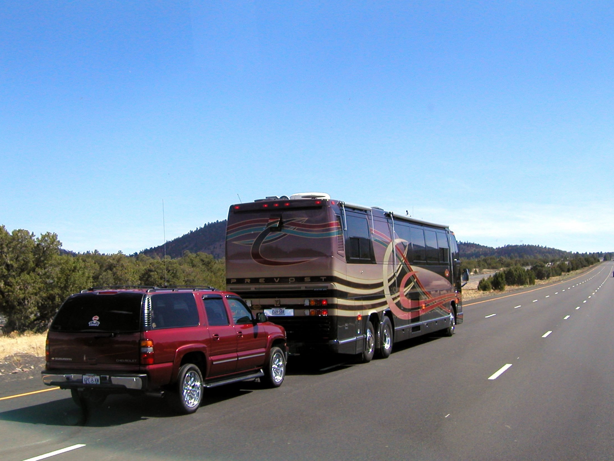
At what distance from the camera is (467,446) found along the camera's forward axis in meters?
7.41

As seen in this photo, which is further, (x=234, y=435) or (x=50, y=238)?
(x=50, y=238)

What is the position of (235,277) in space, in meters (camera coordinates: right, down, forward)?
(-1.69, 1.10, 14.46)

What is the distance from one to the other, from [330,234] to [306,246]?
610 millimetres

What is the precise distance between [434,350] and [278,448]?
1108 cm

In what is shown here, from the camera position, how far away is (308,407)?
9721mm

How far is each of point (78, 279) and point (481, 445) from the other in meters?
30.1

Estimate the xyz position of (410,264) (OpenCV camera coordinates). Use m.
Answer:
(3.15, 1.04, 18.45)

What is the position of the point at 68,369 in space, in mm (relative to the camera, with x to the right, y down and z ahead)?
(-3458, 2017, 8964)

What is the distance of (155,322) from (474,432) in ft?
15.4

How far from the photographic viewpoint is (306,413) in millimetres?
9277

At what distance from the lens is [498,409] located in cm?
955

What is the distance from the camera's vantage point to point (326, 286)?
13.6 metres

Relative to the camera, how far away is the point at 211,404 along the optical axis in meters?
10.2

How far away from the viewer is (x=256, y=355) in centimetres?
1104

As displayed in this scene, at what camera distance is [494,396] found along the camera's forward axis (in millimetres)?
10540

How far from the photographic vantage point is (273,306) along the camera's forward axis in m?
14.0

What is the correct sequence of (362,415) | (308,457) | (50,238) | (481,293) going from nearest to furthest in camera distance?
(308,457)
(362,415)
(50,238)
(481,293)

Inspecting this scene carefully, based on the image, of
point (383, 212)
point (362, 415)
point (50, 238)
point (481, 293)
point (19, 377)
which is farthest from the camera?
point (481, 293)

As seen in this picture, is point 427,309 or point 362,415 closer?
point 362,415

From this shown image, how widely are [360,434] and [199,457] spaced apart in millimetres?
2155

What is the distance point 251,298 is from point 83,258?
3640 centimetres

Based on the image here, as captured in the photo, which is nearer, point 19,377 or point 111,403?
point 111,403
